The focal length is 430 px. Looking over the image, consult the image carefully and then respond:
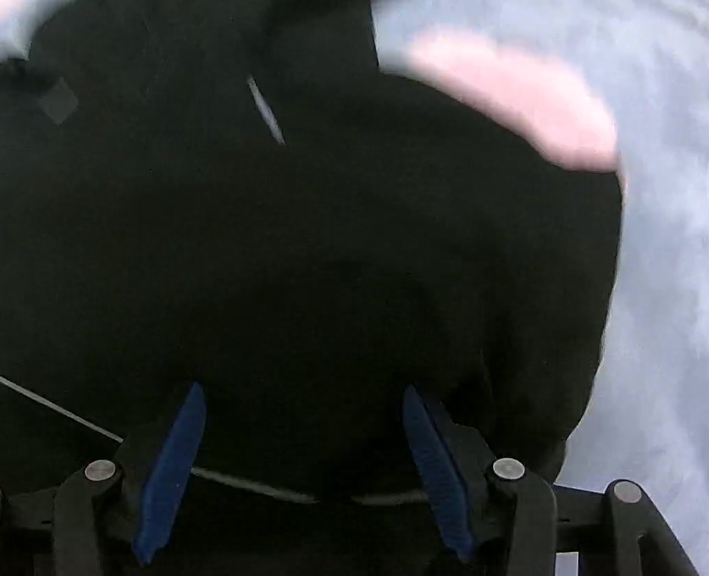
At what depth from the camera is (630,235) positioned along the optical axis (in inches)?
8.95

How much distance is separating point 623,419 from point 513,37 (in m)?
0.27

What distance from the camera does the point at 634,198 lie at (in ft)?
0.77

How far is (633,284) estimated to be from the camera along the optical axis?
220 mm

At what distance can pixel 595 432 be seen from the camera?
19.8 centimetres

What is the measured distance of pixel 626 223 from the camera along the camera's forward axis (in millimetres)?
229

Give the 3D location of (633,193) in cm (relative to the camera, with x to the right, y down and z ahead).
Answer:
(18.9, -6.0, 23.4)

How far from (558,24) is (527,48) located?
56mm

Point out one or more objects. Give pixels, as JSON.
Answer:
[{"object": "hoodie", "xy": [203, 232]}]

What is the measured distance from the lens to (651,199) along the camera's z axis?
235 mm

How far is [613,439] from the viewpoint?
0.20 meters

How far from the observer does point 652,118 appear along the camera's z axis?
254 millimetres

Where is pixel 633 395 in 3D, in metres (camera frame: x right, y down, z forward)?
(0.166, 0.063, 0.204)
